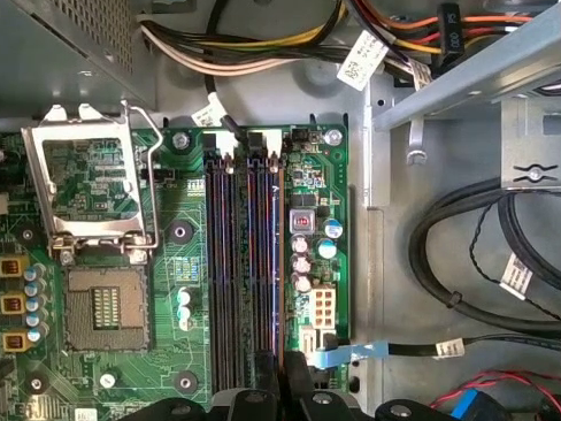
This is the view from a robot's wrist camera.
Q: please estimate depth for the spot at pixel (x=397, y=2)
A rough figure will do. Answer in a sentence.
A: Seen from the camera, the spot at pixel (x=397, y=2) lies at a depth of 0.20 m.
Q: Give the 3D distance separating the spot at pixel (x=274, y=29) and the spot seen at (x=281, y=254). A rough figure will do. Answer in a sentence.
A: Measured in 3D, the distance from the spot at pixel (x=274, y=29) to the spot seen at (x=281, y=254) is 0.11 m.
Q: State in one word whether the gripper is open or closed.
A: Closed
Q: Is the spot seen at (x=281, y=254) less than 0.52 m out from the lens? (Y/N)
A: Y
Q: In this picture, how far from the camera is the spot at pixel (x=145, y=367)? A rough figure will do. Answer in a sentence.
A: By my estimate, the spot at pixel (x=145, y=367) is 0.22 m from the camera.
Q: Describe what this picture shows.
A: The inside of an open metal computer case is seen from above, with a green circuit board on the left, cables on the right and a black gripper at the bottom edge.
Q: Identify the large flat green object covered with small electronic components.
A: It is a computer motherboard.
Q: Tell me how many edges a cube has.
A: A cube has twelve edges.
